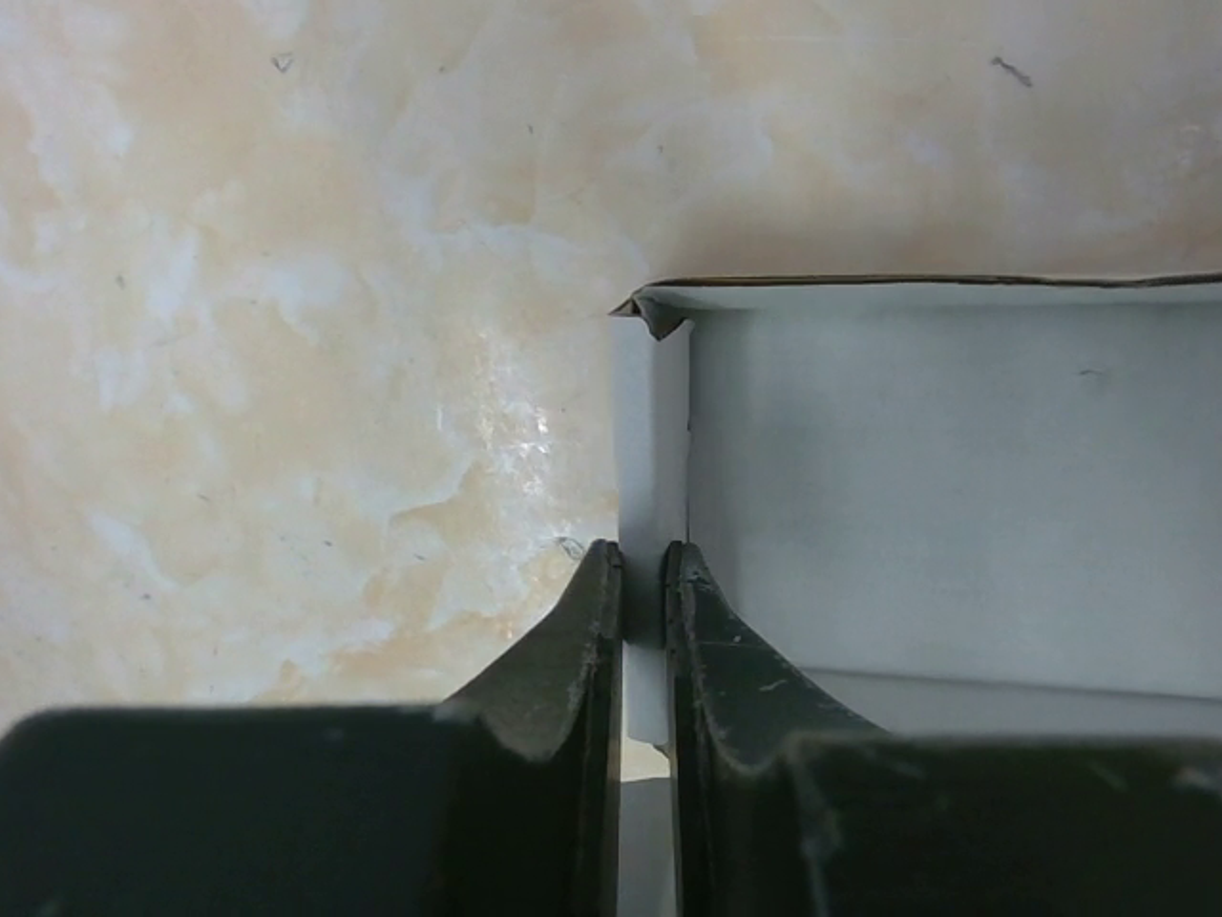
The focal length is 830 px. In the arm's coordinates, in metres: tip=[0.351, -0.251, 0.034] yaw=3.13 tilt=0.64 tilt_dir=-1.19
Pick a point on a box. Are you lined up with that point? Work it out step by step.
Box: pixel (1053, 497)
Going straight down, the gripper lands at: (670, 532)
Error right in the picture ~ 0.068 m
Error up in the picture ~ 0.014 m
Picture right, in the arm's axes = (cos(yaw), sin(yaw)) = (cos(3.13), sin(3.13)) = (-1.000, 0.012)
Picture up, in the arm's axes = (-sin(yaw), cos(yaw)) = (-0.012, -1.000)
Move = error right * picture right + error up * picture up = 0.068 * (-1.000, 0.012) + 0.014 * (-0.012, -1.000) = (-0.068, -0.013) m
Goal = tip + move = (0.351, -0.251) + (-0.068, -0.013) = (0.283, -0.264) m
Distance to move = sqrt((-0.068)**2 + (-0.013)**2) = 0.069 m
Lined up (within 0.02 m)? 0.069 >= 0.02, so no
